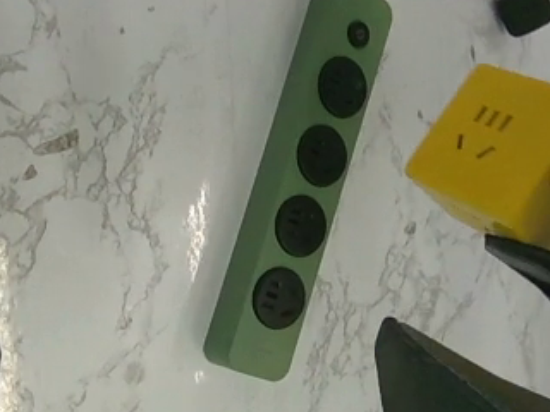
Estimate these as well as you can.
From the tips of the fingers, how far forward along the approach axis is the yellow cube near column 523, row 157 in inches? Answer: 4.6 in from the fingertips.
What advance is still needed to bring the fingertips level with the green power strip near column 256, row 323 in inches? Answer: Estimated 5.5 in.
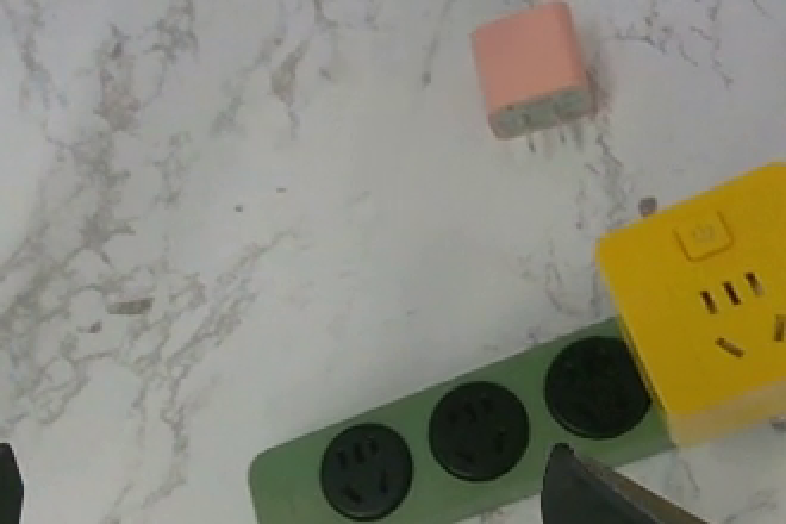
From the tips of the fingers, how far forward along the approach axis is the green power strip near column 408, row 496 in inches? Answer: 3.9 in from the fingertips.
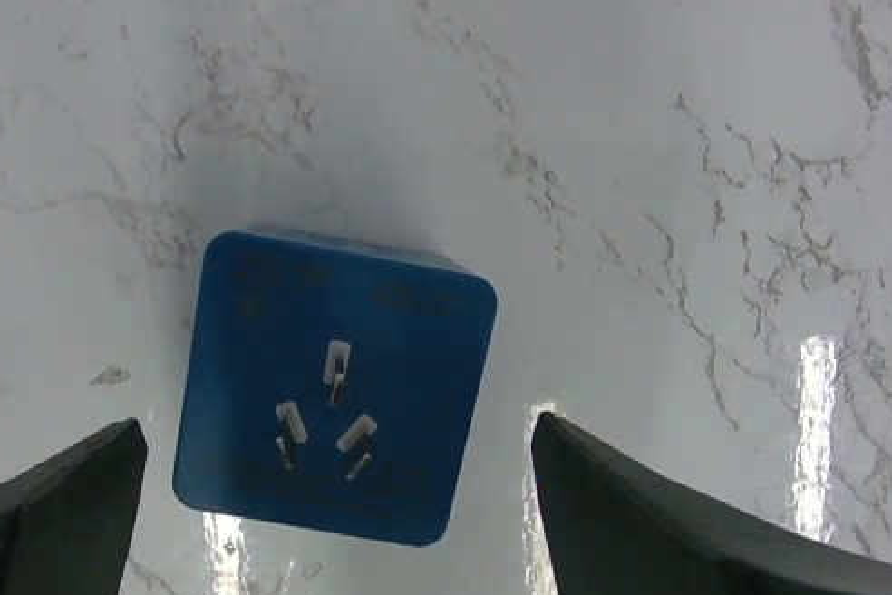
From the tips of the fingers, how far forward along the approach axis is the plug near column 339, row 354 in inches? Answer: 0.4 in from the fingertips.
